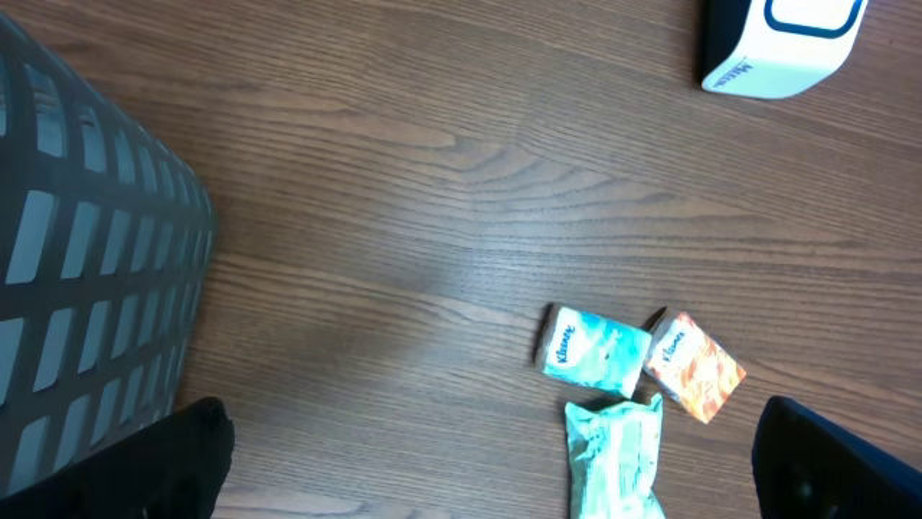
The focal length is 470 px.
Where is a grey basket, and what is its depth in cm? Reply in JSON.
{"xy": [107, 215], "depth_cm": 16.2}
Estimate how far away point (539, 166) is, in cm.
36.8
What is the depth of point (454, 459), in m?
0.359
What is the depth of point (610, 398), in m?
0.375
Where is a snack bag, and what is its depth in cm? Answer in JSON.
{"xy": [612, 434], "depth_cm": 34.8}
